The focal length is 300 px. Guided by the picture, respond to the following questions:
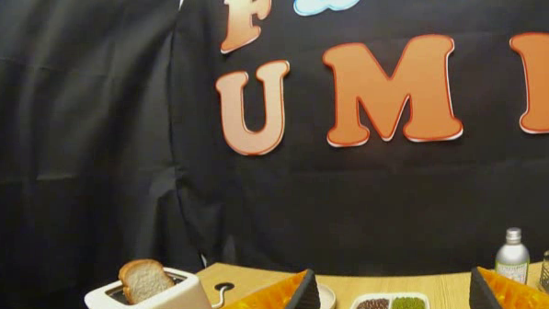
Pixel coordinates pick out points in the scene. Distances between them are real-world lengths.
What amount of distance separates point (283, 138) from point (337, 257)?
43.6 cm

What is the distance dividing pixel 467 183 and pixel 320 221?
432mm

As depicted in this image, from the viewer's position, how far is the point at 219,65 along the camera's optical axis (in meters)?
1.094

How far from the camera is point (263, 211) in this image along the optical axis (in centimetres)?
96.6

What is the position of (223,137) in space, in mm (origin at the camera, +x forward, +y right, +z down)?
(1072, -187, -66)

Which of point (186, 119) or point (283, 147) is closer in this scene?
point (283, 147)

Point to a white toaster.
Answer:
[154, 308]

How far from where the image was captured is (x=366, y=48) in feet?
2.564

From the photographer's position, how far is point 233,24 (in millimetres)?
1077

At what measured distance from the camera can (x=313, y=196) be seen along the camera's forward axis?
34.04 inches

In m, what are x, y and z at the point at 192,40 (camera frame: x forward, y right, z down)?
(1.192, -0.395, -0.534)

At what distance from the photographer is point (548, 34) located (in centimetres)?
51.1

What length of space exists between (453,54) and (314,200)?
2.010 ft

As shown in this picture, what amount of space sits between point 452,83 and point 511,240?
0.493m

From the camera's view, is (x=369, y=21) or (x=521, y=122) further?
(x=369, y=21)

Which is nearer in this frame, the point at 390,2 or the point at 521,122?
the point at 521,122

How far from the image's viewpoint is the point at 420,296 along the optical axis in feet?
1.608

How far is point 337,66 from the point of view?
82.3 centimetres
